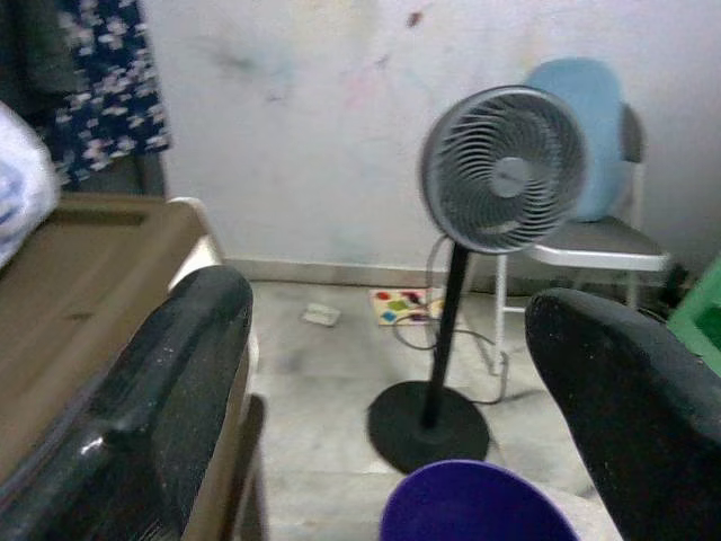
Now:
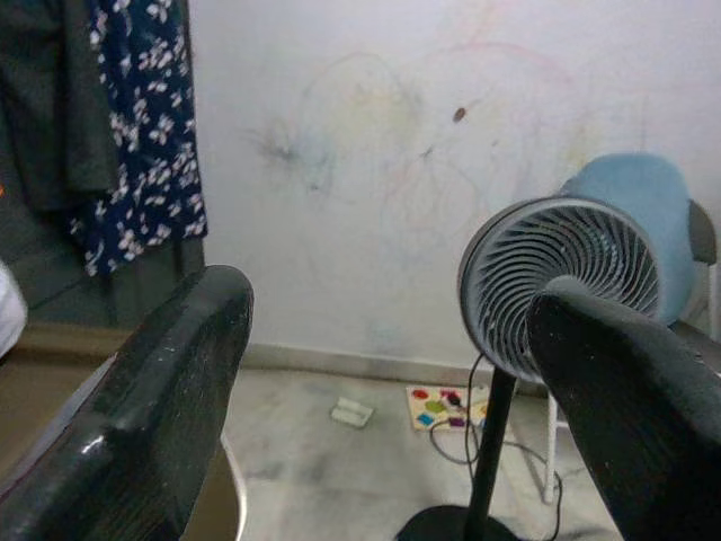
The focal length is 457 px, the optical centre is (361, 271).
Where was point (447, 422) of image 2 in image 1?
[408, 317]
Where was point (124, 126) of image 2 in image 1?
[73, 28]
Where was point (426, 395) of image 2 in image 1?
[388, 296]
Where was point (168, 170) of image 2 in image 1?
[125, 78]
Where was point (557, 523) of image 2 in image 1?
[502, 389]
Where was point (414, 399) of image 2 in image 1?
[377, 300]
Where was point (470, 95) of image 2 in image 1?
out of view
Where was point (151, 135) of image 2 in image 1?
[101, 39]
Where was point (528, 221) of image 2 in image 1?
[480, 108]
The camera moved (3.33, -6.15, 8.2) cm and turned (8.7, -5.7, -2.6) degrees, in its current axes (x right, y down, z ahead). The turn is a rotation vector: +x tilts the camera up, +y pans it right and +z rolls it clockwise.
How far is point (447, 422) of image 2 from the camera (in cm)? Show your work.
In image 1: (408, 317)
Lens distortion: small
Corrected for the turn = (408, 317) rotated by (-8.7, 5.7, 2.6) degrees = (453, 393)
Parallax in y = 393 − 422 = -29 px
Pixels from centre = 393 − 271 = 122 px
Depth = (focal length × move down − pixels from centre × move ahead) ÷ parallax = (457 × (-6.15) − 122 × 8.2) ÷ (-29) = (-2810.55 − 1000.4) ÷ (-29) = -3810.95 ÷ (-29) = 131.4 cm
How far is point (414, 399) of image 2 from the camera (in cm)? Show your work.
In image 1: (377, 300)
Lens distortion: small
Corrected for the turn = (377, 300) rotated by (-8.7, 5.7, 2.6) degrees = (421, 373)
Parallax in y = 373 − 399 = -26 px
Pixels from centre = 373 − 271 = 102 px
Depth = (focal length × move down − pixels from centre × move ahead) ÷ parallax = (457 × (-6.15) − 102 × 8.2) ÷ (-26) = (-2810.55 − 836.4) ÷ (-26) = -3646.95 ÷ (-26) = 140.3 cm
